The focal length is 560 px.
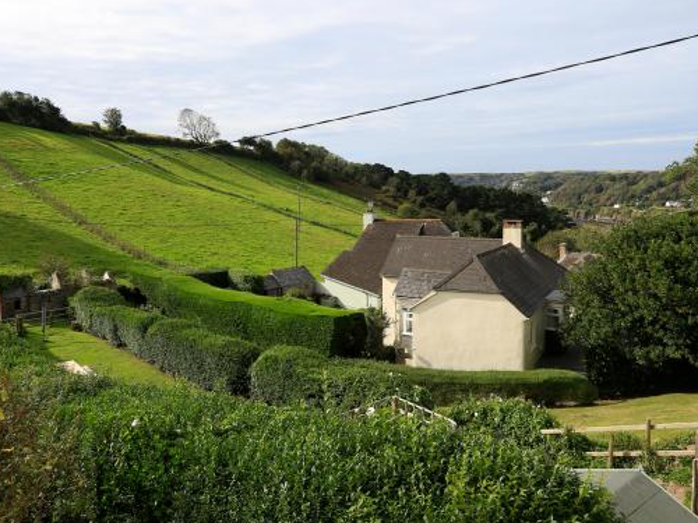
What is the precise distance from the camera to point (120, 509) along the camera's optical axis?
665 centimetres

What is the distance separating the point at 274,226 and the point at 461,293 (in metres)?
35.1

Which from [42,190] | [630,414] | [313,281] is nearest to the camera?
[630,414]

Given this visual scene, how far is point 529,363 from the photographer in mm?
26605

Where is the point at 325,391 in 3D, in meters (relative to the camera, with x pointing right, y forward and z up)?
(-0.74, 17.06, -3.88)

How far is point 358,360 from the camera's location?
21315 millimetres

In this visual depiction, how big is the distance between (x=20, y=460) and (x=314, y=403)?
13.2 metres

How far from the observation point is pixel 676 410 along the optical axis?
18.1 m

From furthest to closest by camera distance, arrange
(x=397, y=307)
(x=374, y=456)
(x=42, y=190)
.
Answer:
(x=42, y=190), (x=397, y=307), (x=374, y=456)

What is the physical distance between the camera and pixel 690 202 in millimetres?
44952

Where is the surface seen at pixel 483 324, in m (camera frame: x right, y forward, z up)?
(5.92, 25.82, -2.76)

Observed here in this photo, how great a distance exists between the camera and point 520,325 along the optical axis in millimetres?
25147

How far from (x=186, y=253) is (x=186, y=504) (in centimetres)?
4140

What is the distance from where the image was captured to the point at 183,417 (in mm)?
7466

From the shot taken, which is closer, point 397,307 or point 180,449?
point 180,449

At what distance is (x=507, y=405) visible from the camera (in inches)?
551

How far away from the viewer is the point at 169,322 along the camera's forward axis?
22.4m

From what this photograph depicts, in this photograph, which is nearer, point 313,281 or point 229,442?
point 229,442

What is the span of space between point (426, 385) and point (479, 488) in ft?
47.7

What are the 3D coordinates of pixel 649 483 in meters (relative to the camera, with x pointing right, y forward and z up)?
(3.65, 7.42, -2.70)

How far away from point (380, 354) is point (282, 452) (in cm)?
2168

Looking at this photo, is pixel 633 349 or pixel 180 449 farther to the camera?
pixel 633 349

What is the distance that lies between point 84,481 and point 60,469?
0.40 meters
